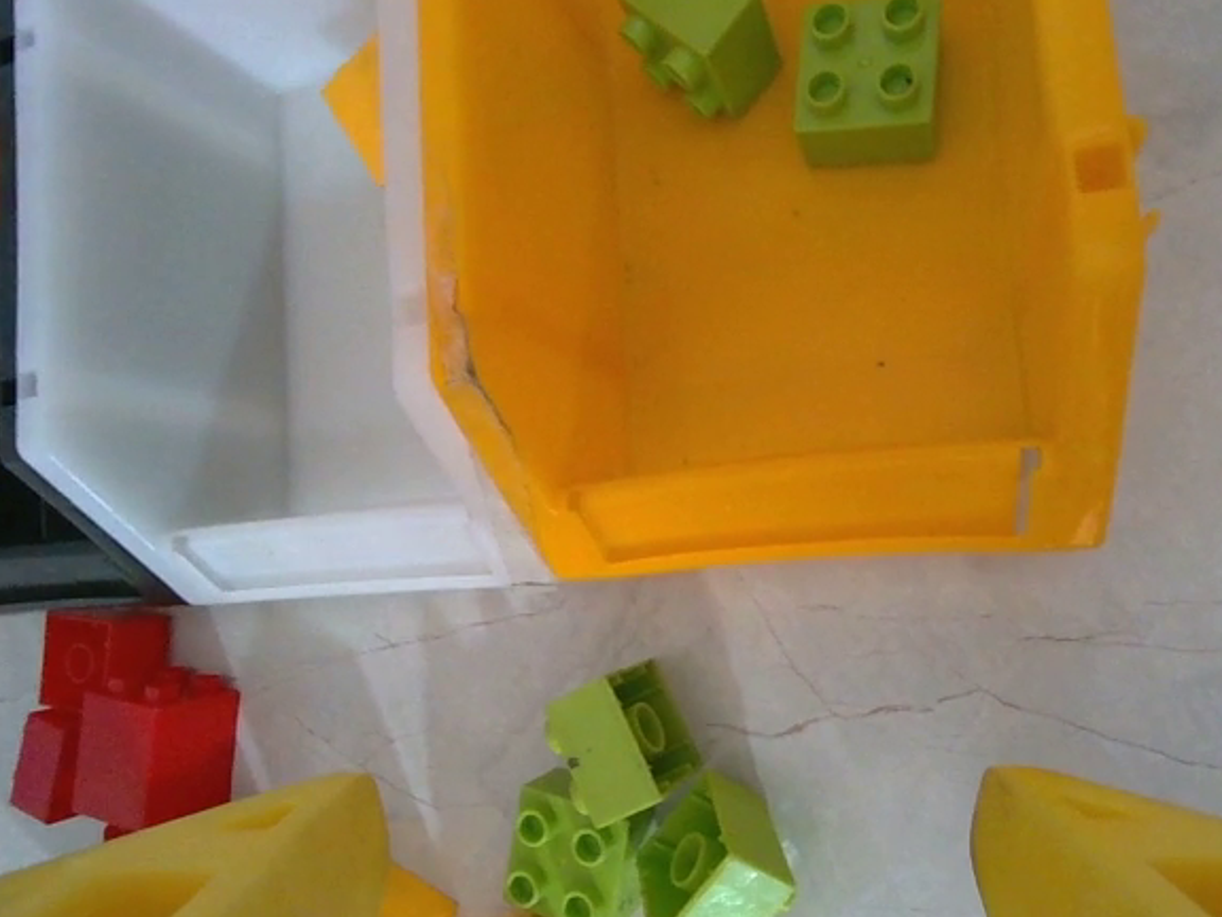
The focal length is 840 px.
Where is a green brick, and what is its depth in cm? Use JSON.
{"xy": [571, 867], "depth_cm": 21.0}
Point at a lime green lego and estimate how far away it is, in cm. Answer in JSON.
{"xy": [703, 41], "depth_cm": 19.2}
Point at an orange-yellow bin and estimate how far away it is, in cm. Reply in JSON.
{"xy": [718, 353], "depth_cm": 21.9}
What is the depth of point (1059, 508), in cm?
15.4
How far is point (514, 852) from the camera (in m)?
0.22
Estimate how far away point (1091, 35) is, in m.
0.12
